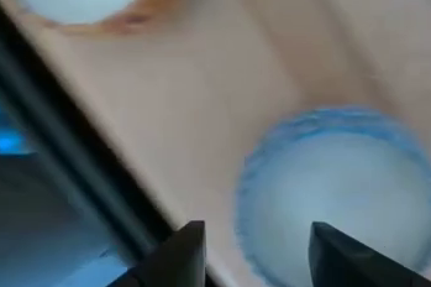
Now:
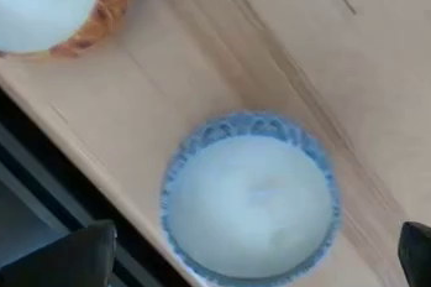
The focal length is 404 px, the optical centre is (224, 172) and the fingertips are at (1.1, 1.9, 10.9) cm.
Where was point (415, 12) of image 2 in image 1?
out of view
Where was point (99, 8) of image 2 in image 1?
out of view
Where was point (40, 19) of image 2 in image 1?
out of view
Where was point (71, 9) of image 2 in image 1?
out of view
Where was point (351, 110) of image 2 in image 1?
[426, 113]
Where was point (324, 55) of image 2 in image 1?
[402, 47]
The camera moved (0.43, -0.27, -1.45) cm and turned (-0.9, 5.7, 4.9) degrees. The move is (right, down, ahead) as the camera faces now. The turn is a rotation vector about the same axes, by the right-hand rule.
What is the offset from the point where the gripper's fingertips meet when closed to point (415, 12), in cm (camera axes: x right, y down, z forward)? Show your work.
In image 1: out of view, so can't triangulate
Depth ≈ 14.2 cm
Right of the camera = (x - centre x) · depth / focal length = (415 - 224) · 14.2 / 404 = 6.7 cm
Down from the camera = (y - centre y) · depth / focal length = (12 - 172) · 14.2 / 404 = -5.6 cm
Offset = (right, down, depth) - fingertips = (6.7, -5.6, 14.2) - (1.1, 1.9, 10.9) = (5.6, -7.5, 3.3) cm
Between the fingers? no
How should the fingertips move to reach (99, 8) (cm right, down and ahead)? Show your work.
In image 1: out of view, so can't triangulate
Depth ≈ 11.4 cm
Right of the camera = (x - centre x) · depth / focal length = (99 - 224) · 11.4 / 404 = -3.5 cm
Down from the camera = (y - centre y) · depth / focal length = (8 - 172) · 11.4 / 404 = -4.6 cm
Offset = (right, down, depth) - fingertips = (-3.5, -4.6, 11.4) - (1.1, 1.9, 10.9) = (-4.6, -6.5, 0.5) cm
Between the fingers? no
